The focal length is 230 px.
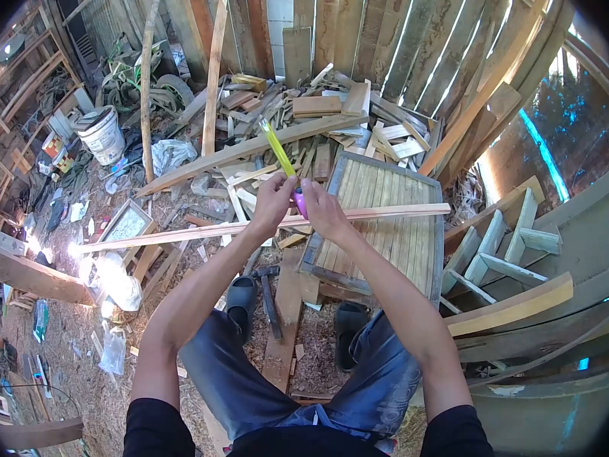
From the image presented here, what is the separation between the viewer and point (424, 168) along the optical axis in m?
0.794

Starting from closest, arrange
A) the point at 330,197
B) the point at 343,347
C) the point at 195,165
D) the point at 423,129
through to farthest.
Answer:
the point at 330,197 → the point at 343,347 → the point at 195,165 → the point at 423,129

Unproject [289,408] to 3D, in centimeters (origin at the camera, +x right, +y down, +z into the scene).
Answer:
(-2.9, 38.5, 39.2)

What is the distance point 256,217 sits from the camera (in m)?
0.361

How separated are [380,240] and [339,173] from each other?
221 mm

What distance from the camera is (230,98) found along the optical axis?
3.508ft

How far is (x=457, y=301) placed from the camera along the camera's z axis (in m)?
0.783

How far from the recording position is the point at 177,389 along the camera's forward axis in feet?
0.680

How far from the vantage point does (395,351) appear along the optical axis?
33.1cm

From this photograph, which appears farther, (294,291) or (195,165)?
(195,165)

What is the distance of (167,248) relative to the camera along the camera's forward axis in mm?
860

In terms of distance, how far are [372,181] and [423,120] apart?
84.9 cm

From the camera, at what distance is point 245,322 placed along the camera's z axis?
2.411 ft

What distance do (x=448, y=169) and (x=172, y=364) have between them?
1254 millimetres

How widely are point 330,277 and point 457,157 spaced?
37.40 inches

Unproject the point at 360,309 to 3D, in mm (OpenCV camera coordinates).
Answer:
(193, 277, 755)

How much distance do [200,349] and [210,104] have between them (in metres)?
1.088

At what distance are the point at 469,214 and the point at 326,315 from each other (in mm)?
970

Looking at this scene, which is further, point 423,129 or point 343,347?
point 423,129

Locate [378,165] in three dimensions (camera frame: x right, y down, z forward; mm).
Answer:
(225, -191, 668)

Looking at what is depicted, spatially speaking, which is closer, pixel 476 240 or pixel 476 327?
pixel 476 327

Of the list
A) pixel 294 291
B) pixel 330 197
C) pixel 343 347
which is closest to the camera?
pixel 330 197

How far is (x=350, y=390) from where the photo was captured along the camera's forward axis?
370mm
